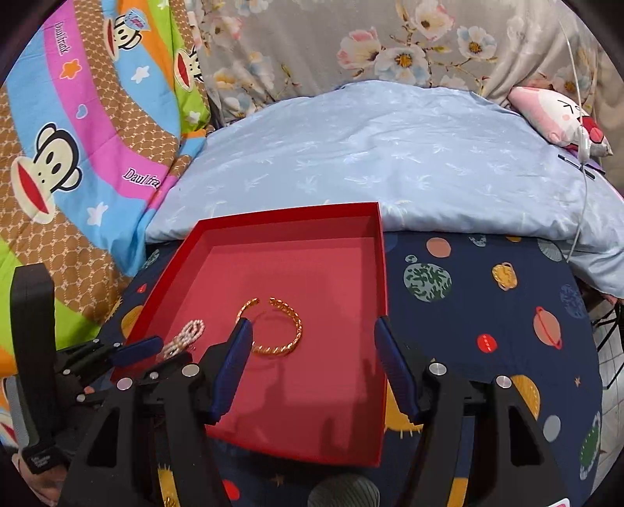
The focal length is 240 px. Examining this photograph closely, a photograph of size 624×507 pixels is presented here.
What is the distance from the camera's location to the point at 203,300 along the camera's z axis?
26.6 centimetres

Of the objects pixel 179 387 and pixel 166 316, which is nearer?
pixel 179 387

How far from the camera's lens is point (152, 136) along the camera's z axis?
472 millimetres

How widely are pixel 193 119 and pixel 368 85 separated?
66.5 cm

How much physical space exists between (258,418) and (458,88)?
1140mm

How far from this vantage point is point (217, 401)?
65 mm

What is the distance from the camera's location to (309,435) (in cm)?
14.8

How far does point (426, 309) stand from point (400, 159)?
26.0 cm

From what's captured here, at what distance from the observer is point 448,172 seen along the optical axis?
1.006ft

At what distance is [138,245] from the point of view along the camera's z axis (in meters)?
0.359

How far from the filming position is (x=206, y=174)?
45.1 centimetres

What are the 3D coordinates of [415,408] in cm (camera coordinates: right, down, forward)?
(3.2, 4.6, 6.2)

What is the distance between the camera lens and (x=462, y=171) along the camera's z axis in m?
0.307

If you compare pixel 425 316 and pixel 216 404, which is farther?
pixel 425 316

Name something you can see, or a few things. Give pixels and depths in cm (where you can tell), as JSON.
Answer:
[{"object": "colourful monkey-print quilt", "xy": [78, 137]}, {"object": "pearl charm", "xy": [187, 335], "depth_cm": 22.3}, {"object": "pink plush toy", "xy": [554, 117]}, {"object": "navy planet cloth", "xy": [488, 312], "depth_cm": 18.4}, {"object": "gold twisted cuff bracelet", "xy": [287, 343]}]

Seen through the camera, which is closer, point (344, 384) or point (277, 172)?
point (344, 384)

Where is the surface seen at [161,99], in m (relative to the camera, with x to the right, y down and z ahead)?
(-0.446, -0.479, 0.479)

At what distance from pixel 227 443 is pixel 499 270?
31.8 cm
